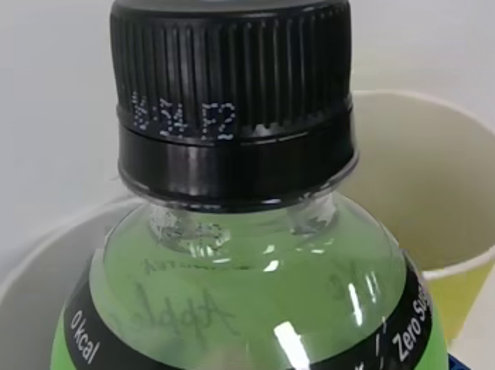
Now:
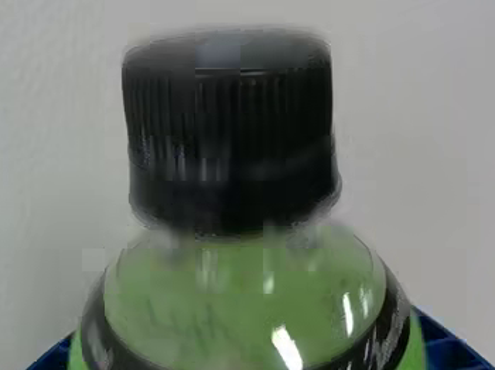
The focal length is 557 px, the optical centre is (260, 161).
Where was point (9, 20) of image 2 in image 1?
out of view
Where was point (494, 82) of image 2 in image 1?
out of view
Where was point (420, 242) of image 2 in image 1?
out of view
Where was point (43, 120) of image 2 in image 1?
out of view
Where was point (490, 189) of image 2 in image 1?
out of view
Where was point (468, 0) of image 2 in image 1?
out of view
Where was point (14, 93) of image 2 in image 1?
out of view
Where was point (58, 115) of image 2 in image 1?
out of view
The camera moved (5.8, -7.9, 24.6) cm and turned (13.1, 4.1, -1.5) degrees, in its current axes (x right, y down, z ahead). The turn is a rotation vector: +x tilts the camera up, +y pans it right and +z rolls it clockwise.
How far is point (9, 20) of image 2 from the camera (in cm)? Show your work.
Same point in image 1: out of view, so can't triangulate
Depth by eye ≈ 14.8 cm
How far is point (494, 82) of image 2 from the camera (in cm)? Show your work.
Same point in image 1: out of view, so can't triangulate
Depth by eye ≈ 30.8 cm
